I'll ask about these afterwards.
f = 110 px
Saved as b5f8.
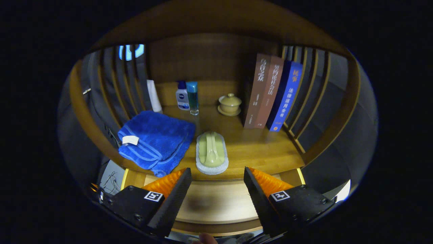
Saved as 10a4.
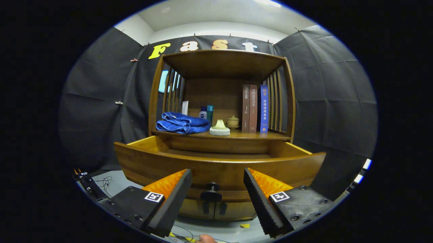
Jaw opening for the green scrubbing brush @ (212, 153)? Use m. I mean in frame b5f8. 0.070 meters
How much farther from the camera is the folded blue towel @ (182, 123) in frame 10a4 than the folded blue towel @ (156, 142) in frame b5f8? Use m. 0.180 meters
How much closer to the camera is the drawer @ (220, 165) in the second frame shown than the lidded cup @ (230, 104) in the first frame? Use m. 0.202 meters
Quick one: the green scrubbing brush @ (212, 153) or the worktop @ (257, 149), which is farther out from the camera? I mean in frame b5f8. the worktop
